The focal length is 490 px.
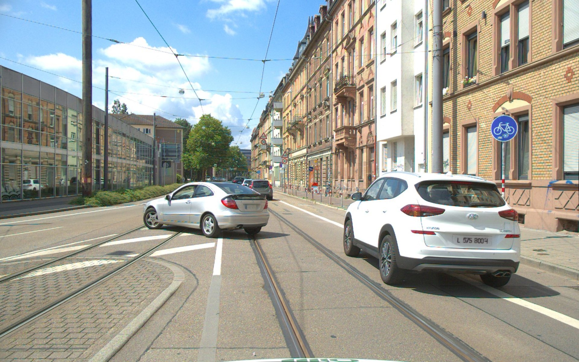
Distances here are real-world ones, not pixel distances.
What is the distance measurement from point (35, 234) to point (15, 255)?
414cm

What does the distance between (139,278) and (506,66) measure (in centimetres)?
1377

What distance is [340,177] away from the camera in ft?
127

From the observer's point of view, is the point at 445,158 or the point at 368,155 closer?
the point at 445,158

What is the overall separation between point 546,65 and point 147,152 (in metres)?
61.5

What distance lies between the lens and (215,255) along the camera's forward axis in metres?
9.79

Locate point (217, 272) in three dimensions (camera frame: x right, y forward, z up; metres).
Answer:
(-1.26, 7.98, -1.47)

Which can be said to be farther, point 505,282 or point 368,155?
point 368,155

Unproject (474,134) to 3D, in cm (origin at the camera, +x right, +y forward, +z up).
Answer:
(665, 1800, 153)

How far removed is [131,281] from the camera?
724 cm

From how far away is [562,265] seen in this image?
8.67 meters

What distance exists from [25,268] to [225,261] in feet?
11.1

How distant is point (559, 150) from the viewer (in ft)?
43.3

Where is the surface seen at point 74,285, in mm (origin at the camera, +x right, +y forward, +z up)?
(-3123, 6916, -1458)

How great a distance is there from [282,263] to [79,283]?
3411mm

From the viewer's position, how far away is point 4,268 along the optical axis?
8.40 metres

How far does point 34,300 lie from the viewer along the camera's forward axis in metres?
6.08

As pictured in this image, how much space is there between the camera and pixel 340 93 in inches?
1381

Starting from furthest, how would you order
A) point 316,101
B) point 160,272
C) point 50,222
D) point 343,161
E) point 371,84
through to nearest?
point 316,101
point 343,161
point 371,84
point 50,222
point 160,272

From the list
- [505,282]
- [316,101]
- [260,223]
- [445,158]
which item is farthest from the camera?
[316,101]

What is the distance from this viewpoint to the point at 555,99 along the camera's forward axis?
43.5 ft

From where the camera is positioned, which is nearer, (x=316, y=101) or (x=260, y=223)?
(x=260, y=223)

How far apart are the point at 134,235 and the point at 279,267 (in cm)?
580
